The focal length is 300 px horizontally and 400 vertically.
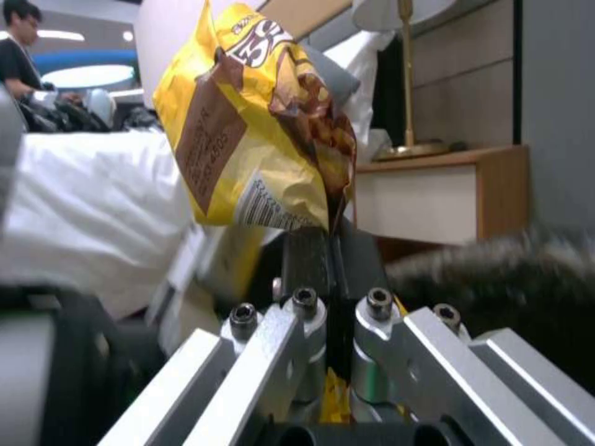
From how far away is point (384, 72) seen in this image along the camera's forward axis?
108.6 centimetres

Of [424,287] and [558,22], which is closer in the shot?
[424,287]

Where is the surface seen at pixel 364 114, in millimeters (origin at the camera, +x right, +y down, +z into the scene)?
(218, -272, 992)

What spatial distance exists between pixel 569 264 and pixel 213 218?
0.151m

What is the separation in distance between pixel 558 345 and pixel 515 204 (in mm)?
794

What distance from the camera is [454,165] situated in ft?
2.190

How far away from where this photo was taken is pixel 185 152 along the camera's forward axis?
0.134m

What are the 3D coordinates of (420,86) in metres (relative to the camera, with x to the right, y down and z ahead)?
(0.425, -0.361, 1.038)

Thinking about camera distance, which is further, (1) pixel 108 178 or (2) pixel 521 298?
(1) pixel 108 178

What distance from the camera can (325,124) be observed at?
0.127 meters

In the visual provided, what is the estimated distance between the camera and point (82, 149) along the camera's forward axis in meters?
0.499

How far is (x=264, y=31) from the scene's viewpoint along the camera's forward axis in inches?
5.46

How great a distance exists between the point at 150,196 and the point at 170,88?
448 millimetres

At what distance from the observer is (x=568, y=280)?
0.408 feet

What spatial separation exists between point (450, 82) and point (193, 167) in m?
1.035

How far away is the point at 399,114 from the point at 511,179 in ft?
1.417

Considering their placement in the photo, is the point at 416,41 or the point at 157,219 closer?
the point at 157,219

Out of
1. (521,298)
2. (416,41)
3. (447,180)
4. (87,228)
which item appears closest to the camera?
(521,298)

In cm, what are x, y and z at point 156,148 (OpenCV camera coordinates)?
(-26.5, -10.8, 56.3)

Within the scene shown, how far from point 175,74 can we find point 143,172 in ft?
1.492

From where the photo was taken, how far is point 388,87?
1087 millimetres

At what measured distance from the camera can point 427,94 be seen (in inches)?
40.29

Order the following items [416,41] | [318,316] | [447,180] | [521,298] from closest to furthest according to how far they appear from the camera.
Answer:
[318,316] < [521,298] < [447,180] < [416,41]
